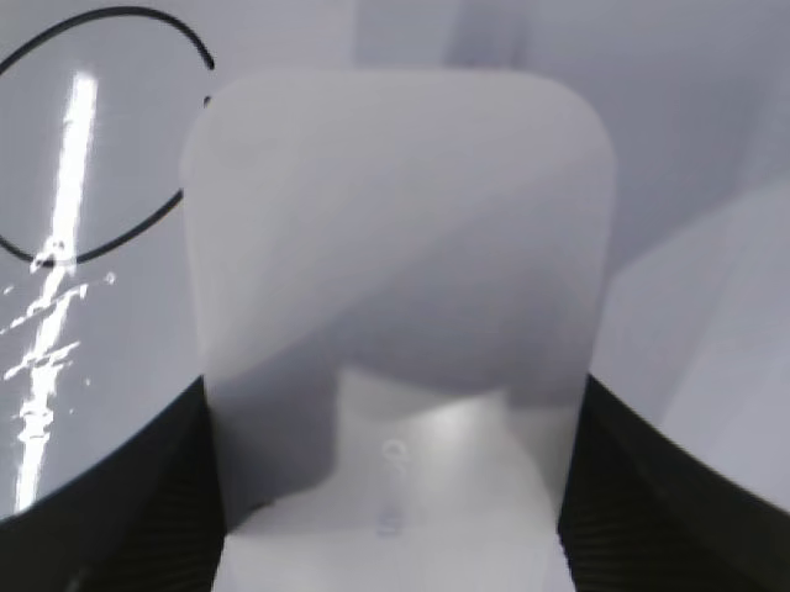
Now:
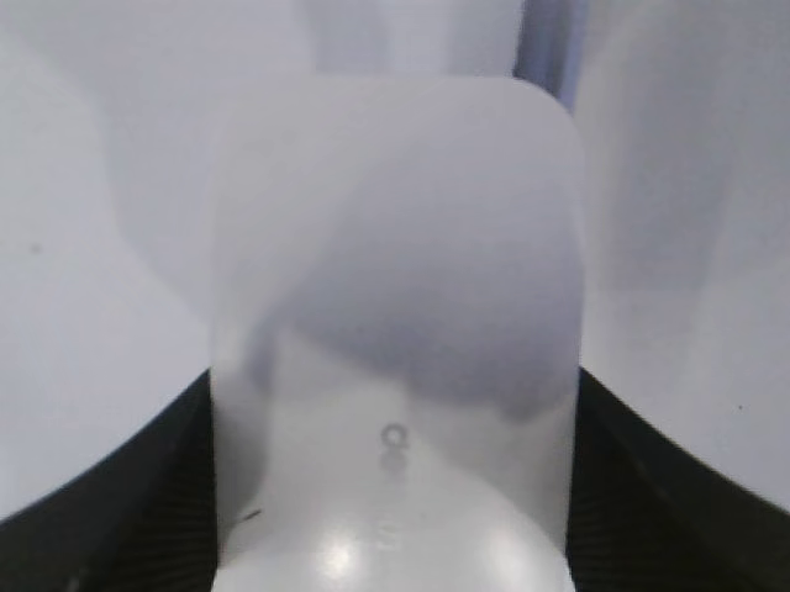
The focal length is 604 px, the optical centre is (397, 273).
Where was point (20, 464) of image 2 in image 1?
out of view
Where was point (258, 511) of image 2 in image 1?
moved
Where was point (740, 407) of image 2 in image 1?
out of view
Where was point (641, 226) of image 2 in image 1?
out of view
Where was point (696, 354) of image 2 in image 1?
out of view
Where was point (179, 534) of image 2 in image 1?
on the gripper
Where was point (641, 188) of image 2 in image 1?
out of view
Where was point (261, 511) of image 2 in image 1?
moved
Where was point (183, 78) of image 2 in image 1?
[626, 324]
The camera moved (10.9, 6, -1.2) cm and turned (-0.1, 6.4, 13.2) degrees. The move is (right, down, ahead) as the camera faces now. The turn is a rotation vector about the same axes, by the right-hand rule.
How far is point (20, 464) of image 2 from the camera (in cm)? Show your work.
In image 1: out of view, so can't triangulate
Depth ≈ 21.4 cm
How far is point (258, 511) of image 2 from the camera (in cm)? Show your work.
In image 1: it moved, so can't triangulate
Depth ≈ 10.1 cm
